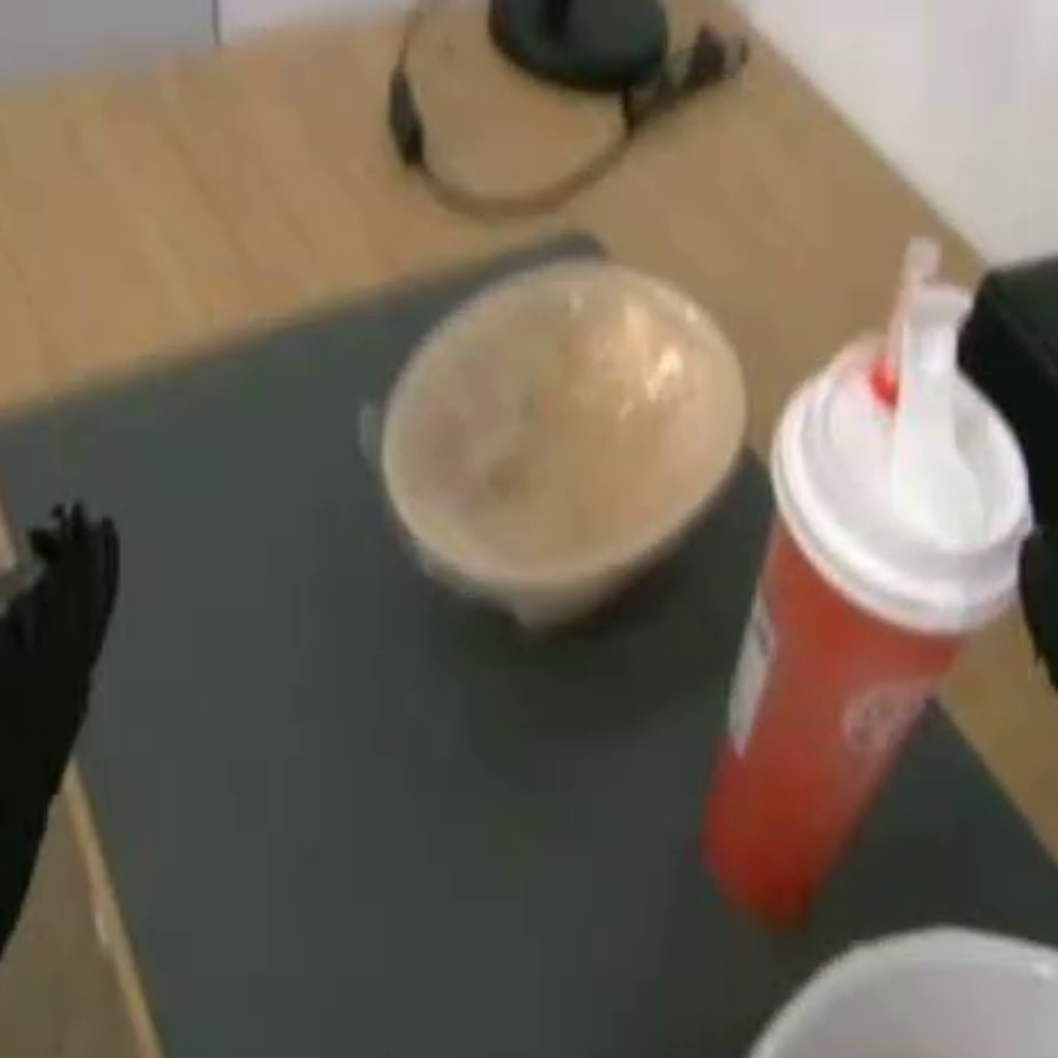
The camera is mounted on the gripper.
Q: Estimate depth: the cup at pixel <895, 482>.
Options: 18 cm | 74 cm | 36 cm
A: 36 cm
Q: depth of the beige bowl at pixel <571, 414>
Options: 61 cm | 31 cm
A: 61 cm
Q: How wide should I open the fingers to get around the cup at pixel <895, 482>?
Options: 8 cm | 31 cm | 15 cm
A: 8 cm
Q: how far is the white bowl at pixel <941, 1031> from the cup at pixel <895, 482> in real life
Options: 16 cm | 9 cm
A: 16 cm
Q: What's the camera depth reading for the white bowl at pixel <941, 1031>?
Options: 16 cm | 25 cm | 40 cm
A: 40 cm
